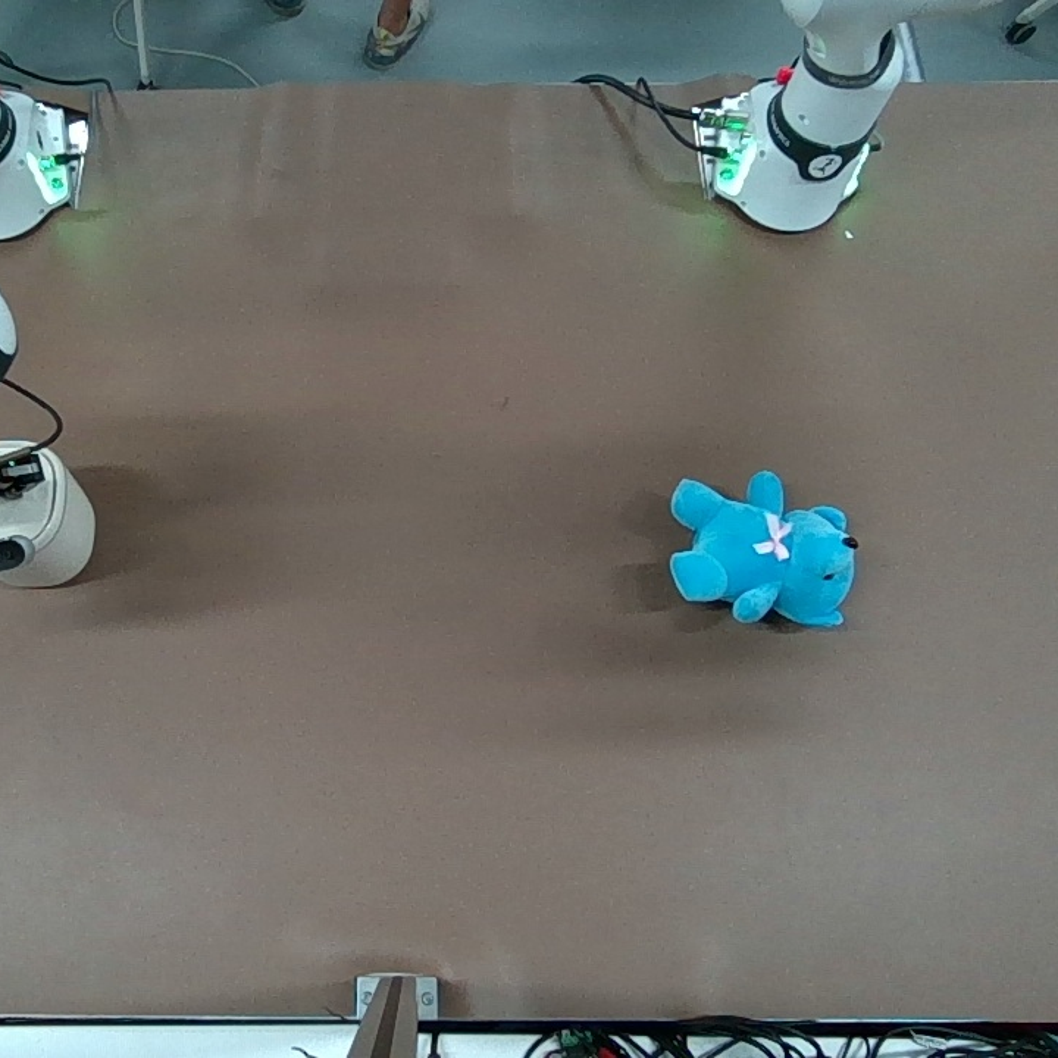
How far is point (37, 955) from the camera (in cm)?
98.2
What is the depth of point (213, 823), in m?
1.026
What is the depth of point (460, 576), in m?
1.121
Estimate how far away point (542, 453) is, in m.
1.168
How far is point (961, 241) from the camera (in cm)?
126.6
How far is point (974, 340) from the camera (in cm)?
121.6
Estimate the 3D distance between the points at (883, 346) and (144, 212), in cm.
97.3
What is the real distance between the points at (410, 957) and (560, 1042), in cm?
16.7
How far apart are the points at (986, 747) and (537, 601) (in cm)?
50.0
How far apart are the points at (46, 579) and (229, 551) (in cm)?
20.7
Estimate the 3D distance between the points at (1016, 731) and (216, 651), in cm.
87.3
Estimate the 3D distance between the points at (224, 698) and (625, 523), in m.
0.504
